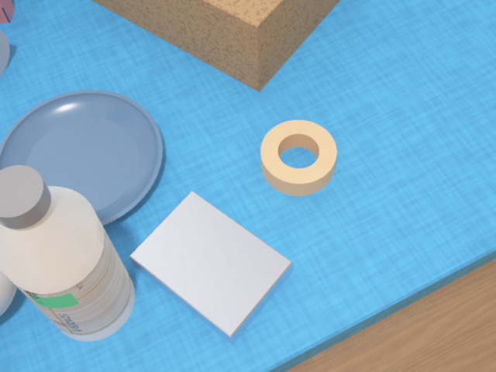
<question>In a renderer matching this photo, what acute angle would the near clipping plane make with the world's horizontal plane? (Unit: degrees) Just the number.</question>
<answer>30</answer>
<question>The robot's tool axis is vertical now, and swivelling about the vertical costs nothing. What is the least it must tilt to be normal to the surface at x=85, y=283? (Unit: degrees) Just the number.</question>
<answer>90</answer>
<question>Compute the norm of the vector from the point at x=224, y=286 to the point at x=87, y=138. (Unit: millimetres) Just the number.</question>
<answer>179</answer>
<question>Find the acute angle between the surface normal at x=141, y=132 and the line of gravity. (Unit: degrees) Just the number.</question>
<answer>26</answer>
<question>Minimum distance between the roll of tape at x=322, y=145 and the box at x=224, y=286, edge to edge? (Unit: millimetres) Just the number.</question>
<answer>47</answer>
